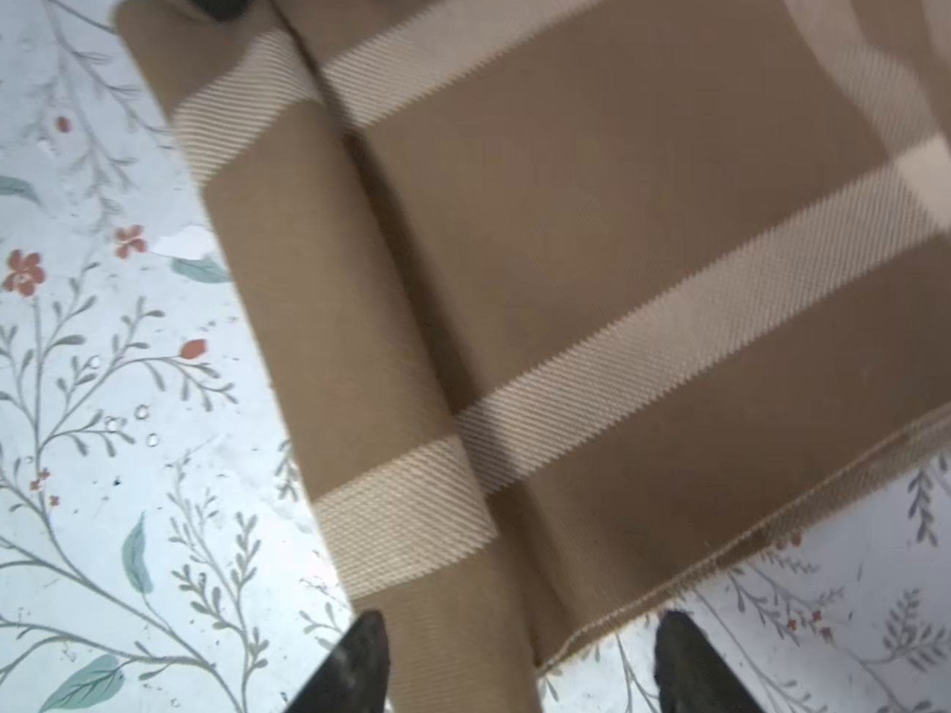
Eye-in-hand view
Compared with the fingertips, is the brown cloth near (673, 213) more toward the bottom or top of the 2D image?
The brown cloth near (673, 213) is nearer the top of the 2D image than the fingertips.
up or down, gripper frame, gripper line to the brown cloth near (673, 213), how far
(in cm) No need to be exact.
Offset is 5 centimetres up.
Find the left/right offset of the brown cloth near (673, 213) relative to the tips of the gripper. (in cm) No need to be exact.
About 6 centimetres to the right.
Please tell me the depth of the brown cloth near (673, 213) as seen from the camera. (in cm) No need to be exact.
20 centimetres from the camera.
